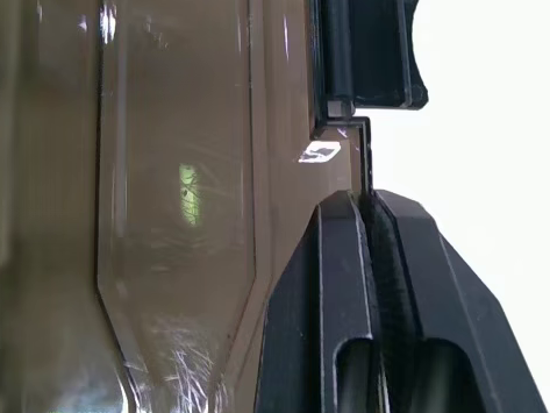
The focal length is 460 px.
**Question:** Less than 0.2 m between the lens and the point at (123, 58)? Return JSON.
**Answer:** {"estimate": true}

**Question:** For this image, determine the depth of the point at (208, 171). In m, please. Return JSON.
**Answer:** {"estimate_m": 0.117}

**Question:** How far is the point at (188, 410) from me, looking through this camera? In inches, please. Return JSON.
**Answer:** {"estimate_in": 4.3}

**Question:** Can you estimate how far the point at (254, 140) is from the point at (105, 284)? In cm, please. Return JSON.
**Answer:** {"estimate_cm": 4.9}

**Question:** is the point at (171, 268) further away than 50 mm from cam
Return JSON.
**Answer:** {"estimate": true}

